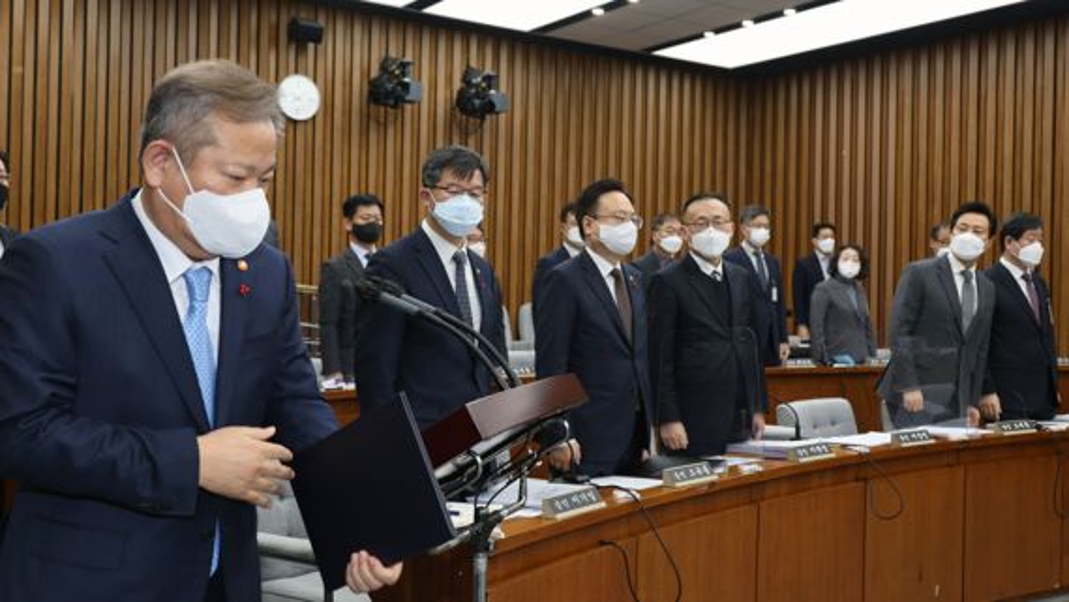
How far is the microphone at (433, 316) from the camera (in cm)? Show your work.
Edges: (367, 276), (520, 385)
True size across the line of sight ≈ 33.9 cm
Size in the image = √((520 − 367)² + (385 − 276)²) = 188 px
Focal length ≈ 1150 px
Distance from the camera = focal length × true size / size in the image = 1150 × 33.9 / 188 = 207.4 cm
